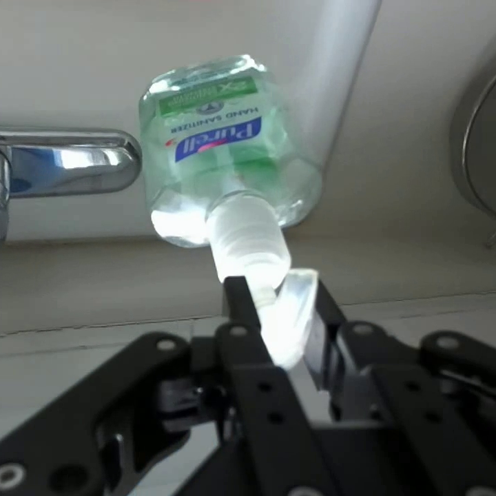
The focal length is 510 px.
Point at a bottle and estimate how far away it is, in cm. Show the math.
Position in the image: (231, 174)
Opposite edges: (152, 221), (300, 144)
Size in the image = √((300 − 152)² + (221 − 144)²) = 167 px
Actual size ≈ 6.8 cm
Depth = focal length × actual size ÷ size in the image = 510 × 6.8 ÷ 167 = 20.8 cm
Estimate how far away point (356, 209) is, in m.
0.525
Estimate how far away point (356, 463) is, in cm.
8.6
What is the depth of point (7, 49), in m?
0.363
